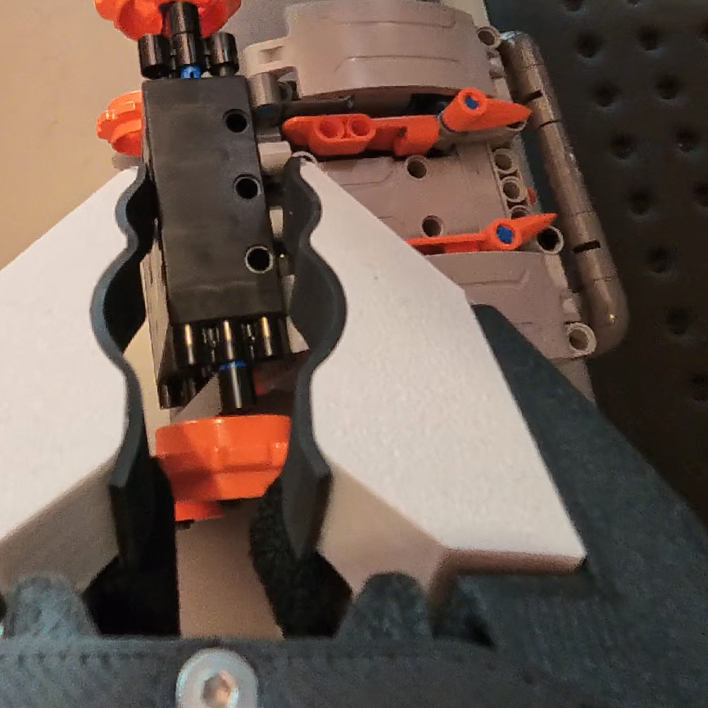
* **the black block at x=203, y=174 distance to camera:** 13.3 cm
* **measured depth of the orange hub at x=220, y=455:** 12.6 cm
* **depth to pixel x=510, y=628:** 6.6 cm
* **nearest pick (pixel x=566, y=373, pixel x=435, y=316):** pixel x=435, y=316
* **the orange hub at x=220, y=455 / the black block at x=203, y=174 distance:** 5.7 cm
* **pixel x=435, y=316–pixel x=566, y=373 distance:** 17.5 cm
